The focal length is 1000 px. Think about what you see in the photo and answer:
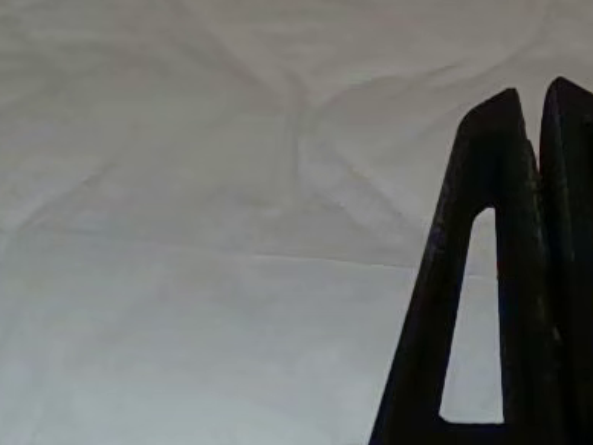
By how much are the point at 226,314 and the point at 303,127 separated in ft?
0.490

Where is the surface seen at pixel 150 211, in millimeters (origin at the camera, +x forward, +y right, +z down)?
(611, -83, -7)

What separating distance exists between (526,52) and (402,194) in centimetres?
15.8

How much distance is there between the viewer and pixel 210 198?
61.2cm

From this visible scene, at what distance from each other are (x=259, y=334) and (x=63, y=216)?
0.508 feet

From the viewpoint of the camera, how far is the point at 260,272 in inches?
22.34

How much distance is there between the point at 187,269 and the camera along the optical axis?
0.578 metres

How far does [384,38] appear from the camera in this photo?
0.696 metres

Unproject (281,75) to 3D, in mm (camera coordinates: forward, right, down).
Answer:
(682, -7, -100)

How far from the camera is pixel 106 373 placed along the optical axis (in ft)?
1.787

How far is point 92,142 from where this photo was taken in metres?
0.657

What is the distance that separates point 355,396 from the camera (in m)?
0.506

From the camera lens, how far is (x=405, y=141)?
624 mm

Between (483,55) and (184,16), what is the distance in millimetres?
223

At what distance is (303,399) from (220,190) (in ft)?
0.516

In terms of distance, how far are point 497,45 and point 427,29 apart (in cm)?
5.3

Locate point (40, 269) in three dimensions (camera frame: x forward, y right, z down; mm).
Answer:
(593, -141, 26)

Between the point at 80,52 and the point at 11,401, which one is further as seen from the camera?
the point at 80,52

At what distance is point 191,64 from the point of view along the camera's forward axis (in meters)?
0.700

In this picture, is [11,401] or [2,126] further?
[2,126]
